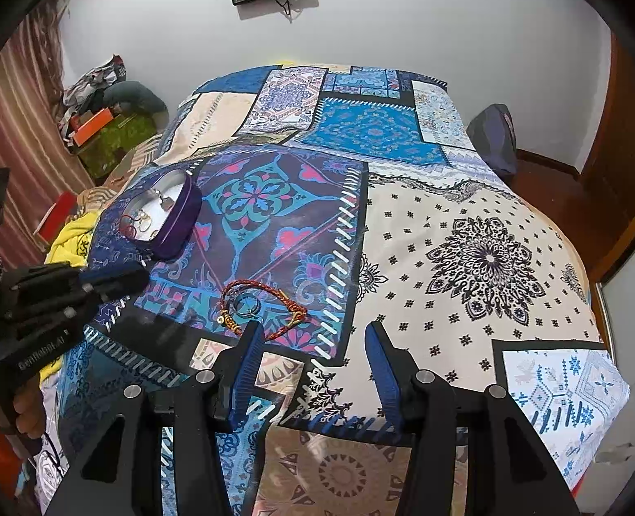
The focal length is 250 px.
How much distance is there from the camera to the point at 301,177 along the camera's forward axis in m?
0.255

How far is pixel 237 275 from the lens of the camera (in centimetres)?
21.2

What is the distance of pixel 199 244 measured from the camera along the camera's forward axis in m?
0.227

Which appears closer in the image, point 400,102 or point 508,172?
point 400,102

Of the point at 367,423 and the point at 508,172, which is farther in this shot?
the point at 508,172

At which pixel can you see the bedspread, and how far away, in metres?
(443, 248), 0.184 metres

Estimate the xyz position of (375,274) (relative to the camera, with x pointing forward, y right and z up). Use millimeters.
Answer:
(197, 46, -12)

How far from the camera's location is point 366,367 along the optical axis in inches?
5.71

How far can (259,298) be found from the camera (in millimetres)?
202

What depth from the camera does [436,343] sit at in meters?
0.128

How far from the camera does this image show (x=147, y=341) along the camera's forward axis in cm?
17.3

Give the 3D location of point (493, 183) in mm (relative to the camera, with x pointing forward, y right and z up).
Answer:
(288, 252, 109)

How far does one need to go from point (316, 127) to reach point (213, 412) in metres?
0.526

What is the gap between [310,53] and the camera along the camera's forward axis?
39.78 inches

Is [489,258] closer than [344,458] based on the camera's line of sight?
No

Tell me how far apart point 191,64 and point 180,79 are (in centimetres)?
13.2

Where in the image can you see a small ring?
[246, 306]

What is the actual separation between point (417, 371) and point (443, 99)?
66.8 cm

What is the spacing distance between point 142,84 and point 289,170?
1.789 meters
